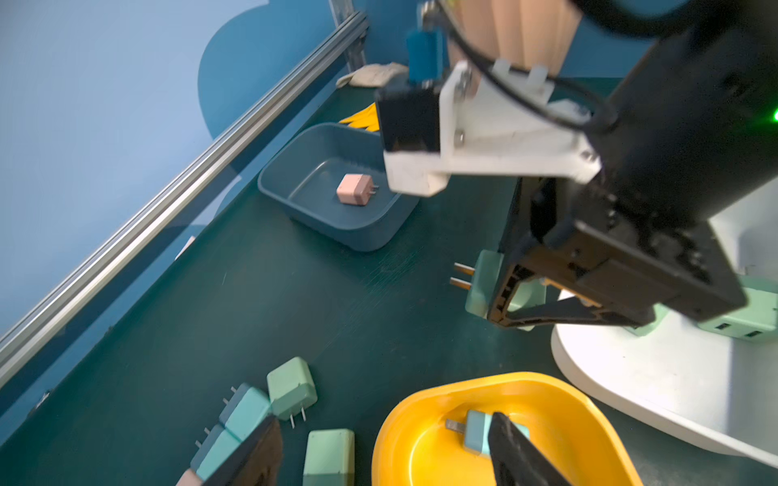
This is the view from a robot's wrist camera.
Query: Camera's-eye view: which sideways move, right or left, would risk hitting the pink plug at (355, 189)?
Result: left
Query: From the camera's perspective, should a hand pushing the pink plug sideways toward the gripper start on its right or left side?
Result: left
